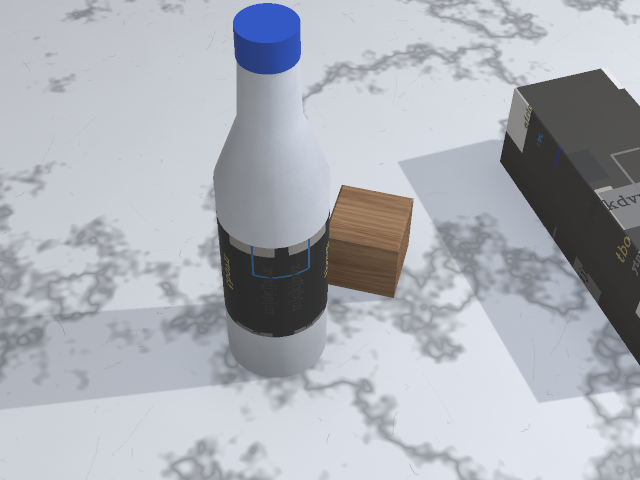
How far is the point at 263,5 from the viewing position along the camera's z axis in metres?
0.45

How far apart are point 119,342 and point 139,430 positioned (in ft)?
0.21

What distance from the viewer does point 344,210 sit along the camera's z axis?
2.030 feet

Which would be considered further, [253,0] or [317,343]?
[253,0]

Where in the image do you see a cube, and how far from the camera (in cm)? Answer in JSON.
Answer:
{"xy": [368, 240], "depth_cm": 60.2}

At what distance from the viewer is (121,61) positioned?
792 millimetres

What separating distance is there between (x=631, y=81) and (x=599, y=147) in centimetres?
18.2

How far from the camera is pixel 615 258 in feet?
1.95

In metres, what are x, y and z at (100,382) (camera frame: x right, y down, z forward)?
(-0.129, 0.084, 0.587)

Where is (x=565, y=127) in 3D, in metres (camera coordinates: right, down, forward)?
(0.158, -0.072, 0.640)

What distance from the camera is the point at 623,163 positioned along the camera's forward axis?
61.8cm

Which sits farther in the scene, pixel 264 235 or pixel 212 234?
pixel 212 234

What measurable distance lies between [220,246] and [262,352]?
7.5 centimetres

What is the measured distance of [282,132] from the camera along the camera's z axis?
468 mm

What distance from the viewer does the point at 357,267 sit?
0.62 m

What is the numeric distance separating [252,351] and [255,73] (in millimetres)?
192

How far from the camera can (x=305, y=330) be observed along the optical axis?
565 millimetres

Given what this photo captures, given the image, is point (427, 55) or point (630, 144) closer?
point (630, 144)
